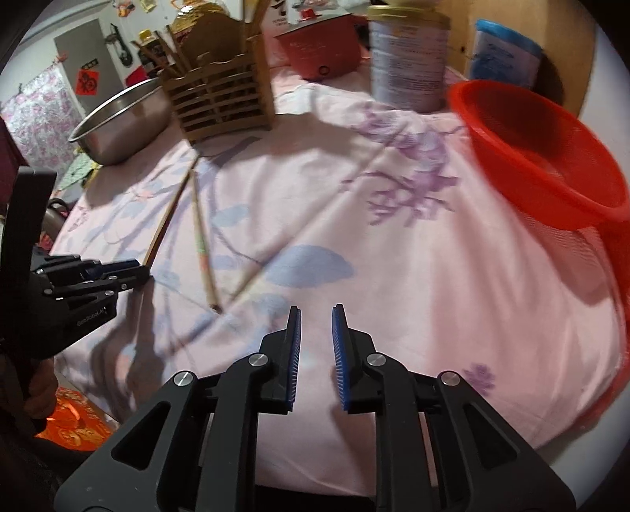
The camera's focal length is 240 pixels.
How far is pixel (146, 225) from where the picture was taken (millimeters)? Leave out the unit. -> 233
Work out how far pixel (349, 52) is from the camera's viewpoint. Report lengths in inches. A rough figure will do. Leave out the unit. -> 14
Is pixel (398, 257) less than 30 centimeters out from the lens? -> yes
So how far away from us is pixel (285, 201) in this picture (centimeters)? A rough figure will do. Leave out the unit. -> 22
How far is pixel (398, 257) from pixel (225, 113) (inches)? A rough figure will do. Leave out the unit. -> 11
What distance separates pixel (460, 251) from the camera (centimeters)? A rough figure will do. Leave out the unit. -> 16
